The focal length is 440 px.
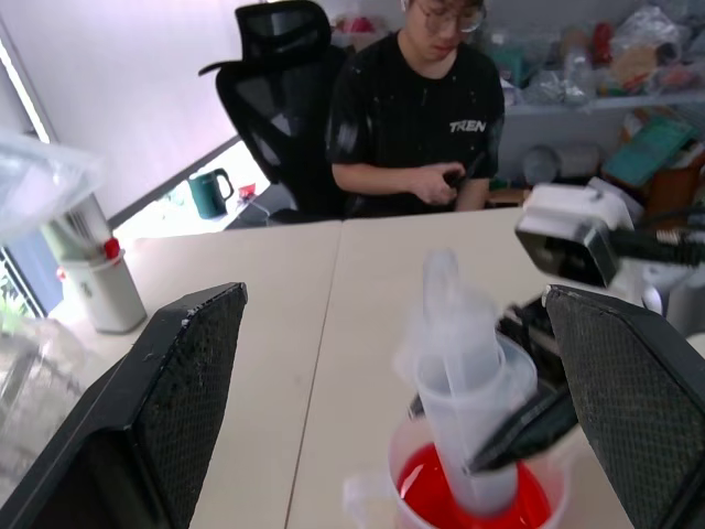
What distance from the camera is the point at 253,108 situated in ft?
3.640

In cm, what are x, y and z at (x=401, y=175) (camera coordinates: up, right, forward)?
(20.2, 10.7, 96.1)

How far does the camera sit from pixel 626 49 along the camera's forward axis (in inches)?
51.68

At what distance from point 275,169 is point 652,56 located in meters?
1.188

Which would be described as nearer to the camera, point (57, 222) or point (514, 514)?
point (514, 514)

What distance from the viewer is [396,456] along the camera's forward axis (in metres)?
0.243

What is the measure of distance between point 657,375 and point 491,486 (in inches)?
6.48

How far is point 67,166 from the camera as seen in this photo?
26.1 centimetres

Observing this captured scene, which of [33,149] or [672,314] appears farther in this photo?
[33,149]

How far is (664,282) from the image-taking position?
20.0cm

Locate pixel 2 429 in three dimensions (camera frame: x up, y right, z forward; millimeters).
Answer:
(-92, -198, 242)

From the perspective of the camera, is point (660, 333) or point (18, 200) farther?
point (18, 200)

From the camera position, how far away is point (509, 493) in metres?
0.216

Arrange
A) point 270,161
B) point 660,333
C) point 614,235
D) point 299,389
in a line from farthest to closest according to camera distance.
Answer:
point 270,161
point 299,389
point 614,235
point 660,333

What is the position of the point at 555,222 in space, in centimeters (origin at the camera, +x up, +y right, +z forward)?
(2.1, 9.5, 20.3)

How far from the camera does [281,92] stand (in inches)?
44.97

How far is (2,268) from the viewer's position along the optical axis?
90.9 cm

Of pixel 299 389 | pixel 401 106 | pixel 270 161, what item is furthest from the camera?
pixel 270 161

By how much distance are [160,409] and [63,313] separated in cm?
60.2

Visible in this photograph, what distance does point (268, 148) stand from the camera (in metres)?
1.121

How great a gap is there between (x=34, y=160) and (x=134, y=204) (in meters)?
0.917

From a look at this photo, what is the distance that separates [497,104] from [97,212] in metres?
0.854
